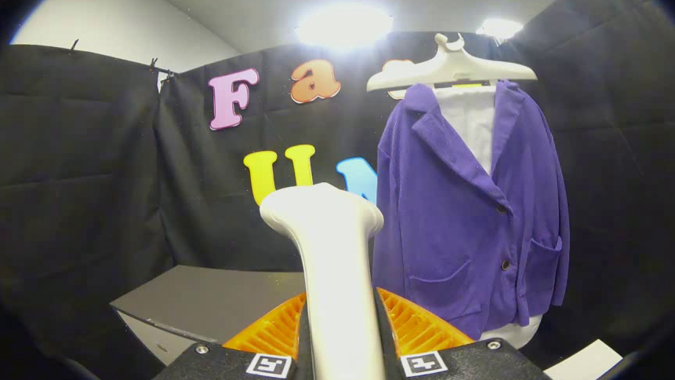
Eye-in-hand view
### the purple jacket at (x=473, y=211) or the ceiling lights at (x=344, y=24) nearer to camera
The purple jacket

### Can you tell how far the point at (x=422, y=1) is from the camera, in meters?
1.842 m

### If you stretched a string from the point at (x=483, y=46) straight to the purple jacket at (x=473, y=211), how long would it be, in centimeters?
130.3 cm

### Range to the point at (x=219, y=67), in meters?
1.041 m

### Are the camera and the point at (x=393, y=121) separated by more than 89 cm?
No

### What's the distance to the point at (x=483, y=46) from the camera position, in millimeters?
1057 mm

